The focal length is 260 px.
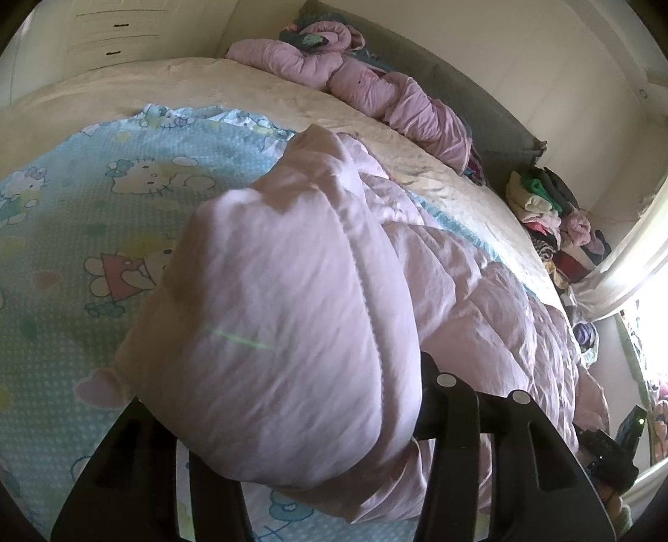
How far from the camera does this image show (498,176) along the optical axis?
1.63 meters

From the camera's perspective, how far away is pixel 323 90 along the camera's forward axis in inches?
42.64

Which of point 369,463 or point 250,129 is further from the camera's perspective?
point 250,129

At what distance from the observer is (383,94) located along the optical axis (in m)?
1.03

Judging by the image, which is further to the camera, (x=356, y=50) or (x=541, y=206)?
(x=541, y=206)

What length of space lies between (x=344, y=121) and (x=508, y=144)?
4.975ft

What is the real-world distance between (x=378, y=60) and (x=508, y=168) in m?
1.23

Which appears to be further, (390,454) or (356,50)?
(356,50)

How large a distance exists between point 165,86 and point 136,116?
0.861 ft

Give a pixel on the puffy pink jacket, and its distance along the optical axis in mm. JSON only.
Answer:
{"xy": [290, 319], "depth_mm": 55}

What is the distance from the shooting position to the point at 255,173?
31.7cm

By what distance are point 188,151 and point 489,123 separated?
1.99 metres

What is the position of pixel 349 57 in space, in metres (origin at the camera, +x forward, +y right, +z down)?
(1.030, 0.083, -1.113)

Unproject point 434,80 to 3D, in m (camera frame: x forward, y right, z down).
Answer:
(1.397, 0.715, -1.345)

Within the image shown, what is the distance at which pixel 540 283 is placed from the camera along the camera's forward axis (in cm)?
74.3

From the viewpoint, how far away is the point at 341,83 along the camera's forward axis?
1042mm

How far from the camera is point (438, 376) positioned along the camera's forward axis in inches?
3.15

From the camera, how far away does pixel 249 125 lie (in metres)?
0.41
